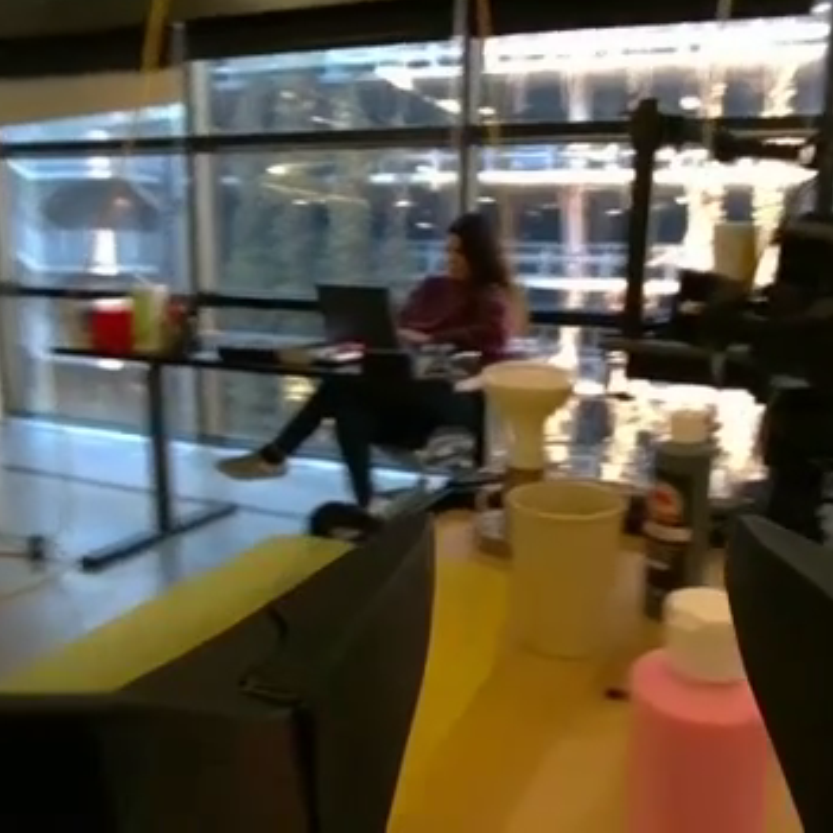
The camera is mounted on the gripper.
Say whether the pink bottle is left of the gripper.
no
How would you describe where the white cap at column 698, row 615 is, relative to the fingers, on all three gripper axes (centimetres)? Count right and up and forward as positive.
(5.1, -9.1, 11.5)
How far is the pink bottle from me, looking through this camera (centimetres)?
24.0
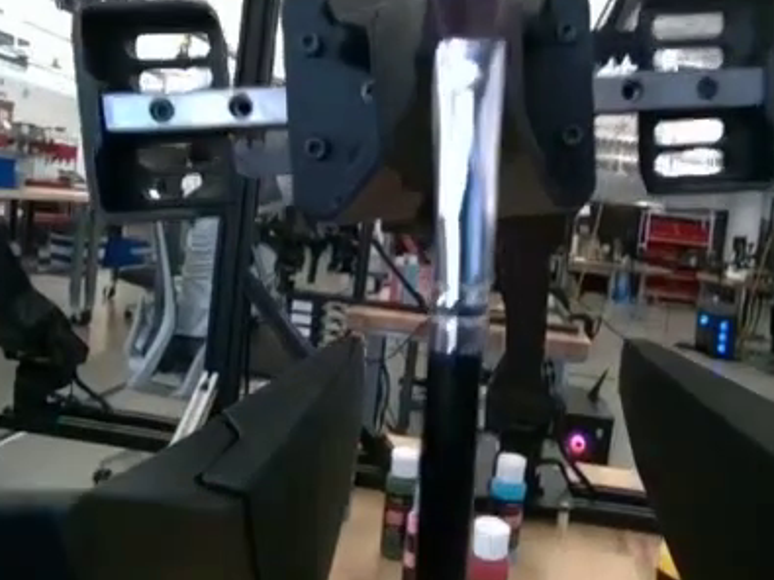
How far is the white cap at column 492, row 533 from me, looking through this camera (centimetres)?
46.2
